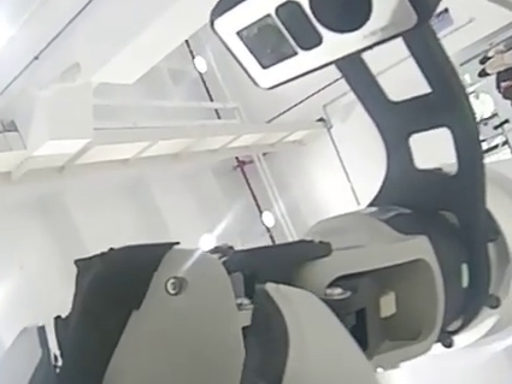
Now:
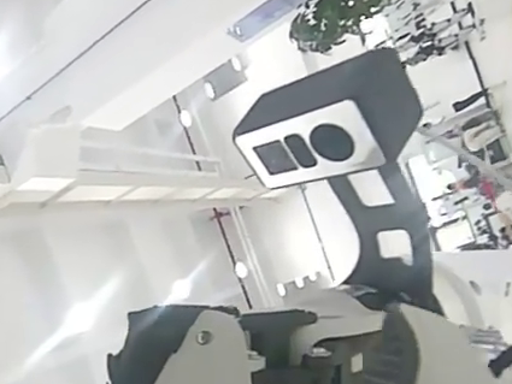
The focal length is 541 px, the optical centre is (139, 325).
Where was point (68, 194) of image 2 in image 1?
[85, 155]
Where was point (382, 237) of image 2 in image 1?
[416, 142]
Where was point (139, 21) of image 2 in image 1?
out of view
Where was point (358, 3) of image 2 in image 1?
out of view
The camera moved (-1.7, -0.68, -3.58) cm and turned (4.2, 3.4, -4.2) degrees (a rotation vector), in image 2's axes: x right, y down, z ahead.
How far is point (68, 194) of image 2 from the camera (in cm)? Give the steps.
Same point in image 1: (85, 155)
Lens distortion: small
Corrected for the turn = (85, 155) rotated by (-4.2, -3.4, 4.2) degrees = (65, 192)
Shift in x = 65 - 68 = -3 px, too small to triangulate
Estimated depth ≈ 623.8 cm
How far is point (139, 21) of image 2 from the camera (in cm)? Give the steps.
Same point in image 1: out of view, so can't triangulate
Estimated depth ≈ 520.7 cm
